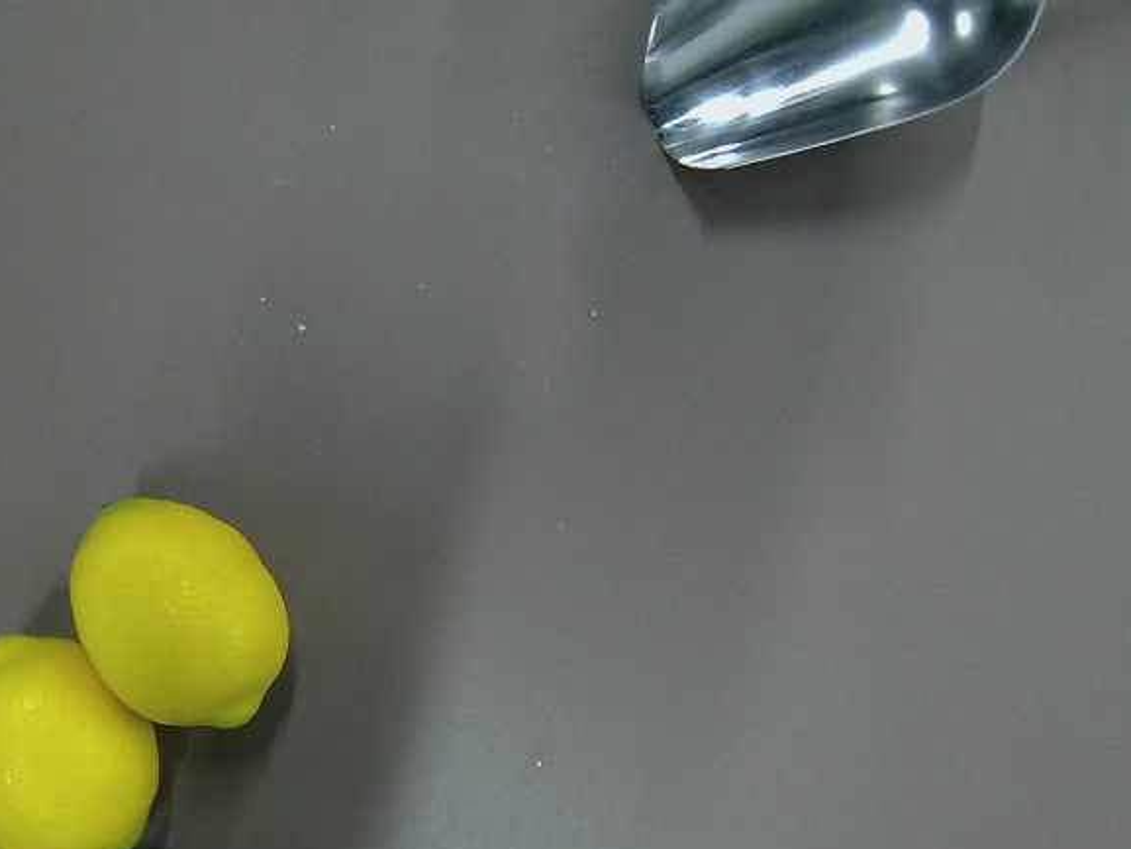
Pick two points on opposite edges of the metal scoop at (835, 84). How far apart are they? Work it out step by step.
Real size ≈ 12.9 cm
Edge pixels: (643, 84), (988, 84)
Apparent size = 988 − 643 = 345 px
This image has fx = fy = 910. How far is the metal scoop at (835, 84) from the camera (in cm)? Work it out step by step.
Depth = focal length × real size ÷ apparent size = 910 × 12.9 ÷ 345 = 34.0 cm
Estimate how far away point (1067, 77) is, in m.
0.37
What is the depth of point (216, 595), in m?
0.32
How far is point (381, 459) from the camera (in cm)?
37.1
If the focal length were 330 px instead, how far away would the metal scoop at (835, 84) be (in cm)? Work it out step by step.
Depth = focal length × real size ÷ apparent size = 330 × 12.9 ÷ 345 = 12.3 cm
